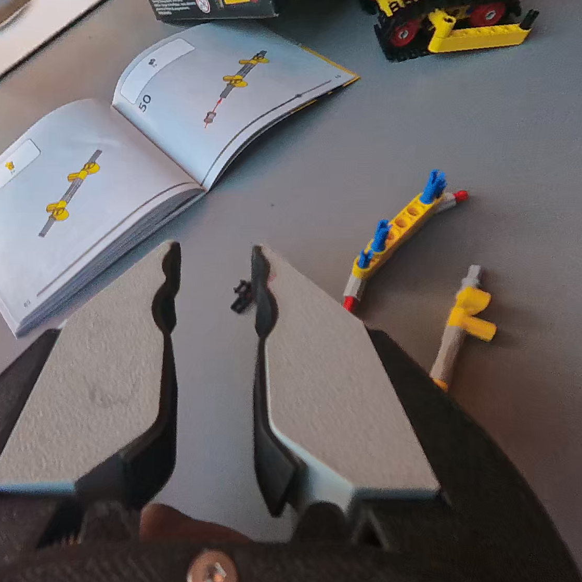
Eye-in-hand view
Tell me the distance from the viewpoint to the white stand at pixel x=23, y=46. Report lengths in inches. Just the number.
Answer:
10.9
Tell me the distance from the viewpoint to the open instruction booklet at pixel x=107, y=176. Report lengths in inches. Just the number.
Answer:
8.1
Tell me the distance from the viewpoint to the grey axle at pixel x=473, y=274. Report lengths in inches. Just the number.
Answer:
7.6
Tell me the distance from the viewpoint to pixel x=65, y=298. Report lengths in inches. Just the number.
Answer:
7.4
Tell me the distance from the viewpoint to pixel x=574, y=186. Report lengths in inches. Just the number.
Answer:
8.7
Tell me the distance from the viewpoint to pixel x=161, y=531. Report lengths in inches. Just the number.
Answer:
5.6
